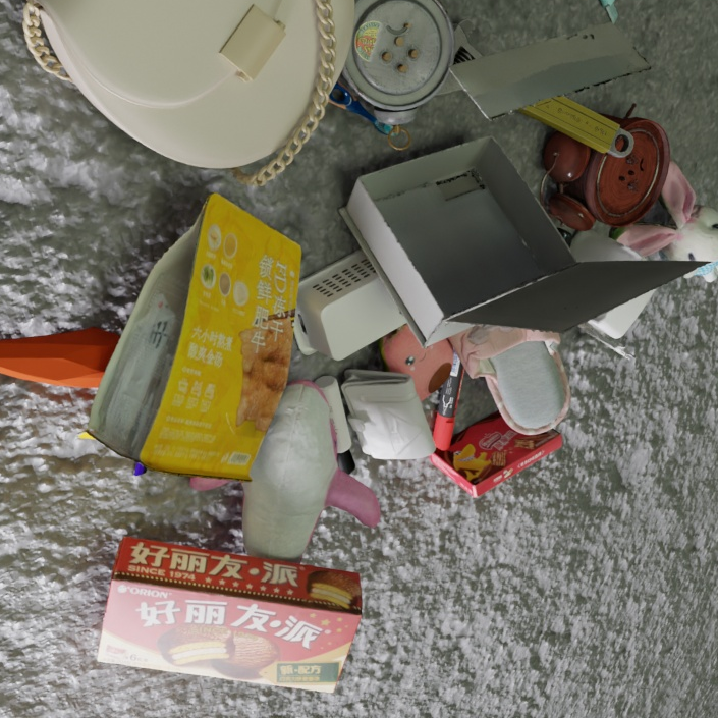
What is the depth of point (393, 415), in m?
0.966
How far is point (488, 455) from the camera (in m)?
1.091
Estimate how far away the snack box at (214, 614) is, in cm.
90.6
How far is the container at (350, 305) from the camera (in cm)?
91.5
